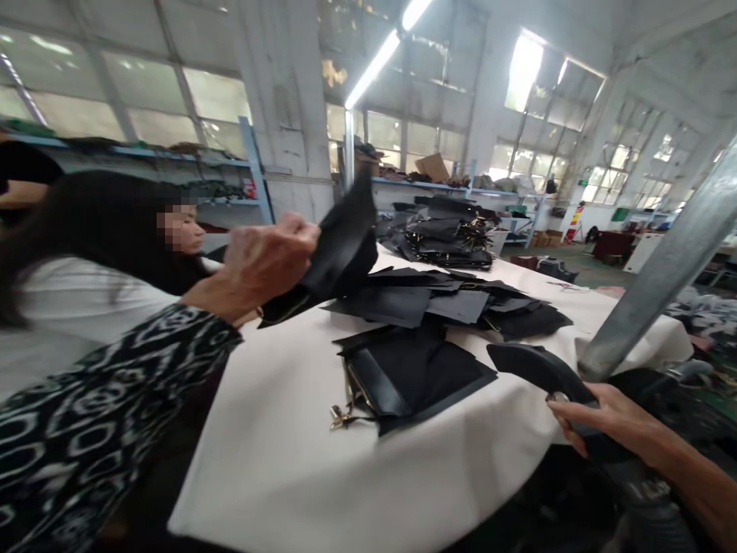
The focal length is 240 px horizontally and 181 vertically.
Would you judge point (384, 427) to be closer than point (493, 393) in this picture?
Yes

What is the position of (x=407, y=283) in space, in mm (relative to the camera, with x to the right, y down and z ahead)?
(109, 27, 667)

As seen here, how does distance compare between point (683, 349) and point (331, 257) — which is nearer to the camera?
point (331, 257)

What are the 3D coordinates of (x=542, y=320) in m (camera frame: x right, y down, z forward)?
(0.445, 0.154, 0.520)

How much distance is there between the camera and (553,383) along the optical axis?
0.756 feet

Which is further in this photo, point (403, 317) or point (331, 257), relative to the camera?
point (403, 317)

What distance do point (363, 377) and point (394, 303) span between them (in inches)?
9.13

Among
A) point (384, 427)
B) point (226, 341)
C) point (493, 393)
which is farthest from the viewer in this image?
point (493, 393)

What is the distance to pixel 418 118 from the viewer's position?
10.138 feet

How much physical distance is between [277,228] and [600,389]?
1.331ft

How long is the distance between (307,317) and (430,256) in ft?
2.455

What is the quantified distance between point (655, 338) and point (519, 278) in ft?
1.748

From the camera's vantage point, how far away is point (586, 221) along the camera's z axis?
480.6 centimetres

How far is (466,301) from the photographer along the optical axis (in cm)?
55.0

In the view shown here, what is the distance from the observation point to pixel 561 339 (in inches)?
17.94

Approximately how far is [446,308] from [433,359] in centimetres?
16.0

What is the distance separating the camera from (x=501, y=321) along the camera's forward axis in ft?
1.693

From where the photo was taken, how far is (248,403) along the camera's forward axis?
0.421 m

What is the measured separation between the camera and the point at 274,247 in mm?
252

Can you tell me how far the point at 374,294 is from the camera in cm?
65.4

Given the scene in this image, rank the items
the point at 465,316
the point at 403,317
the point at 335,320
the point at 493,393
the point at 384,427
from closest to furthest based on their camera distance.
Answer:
the point at 384,427 < the point at 493,393 < the point at 465,316 < the point at 403,317 < the point at 335,320

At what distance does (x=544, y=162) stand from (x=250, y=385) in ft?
21.466

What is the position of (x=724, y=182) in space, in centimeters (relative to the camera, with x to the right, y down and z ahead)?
(42.1, -15.4, 18.4)
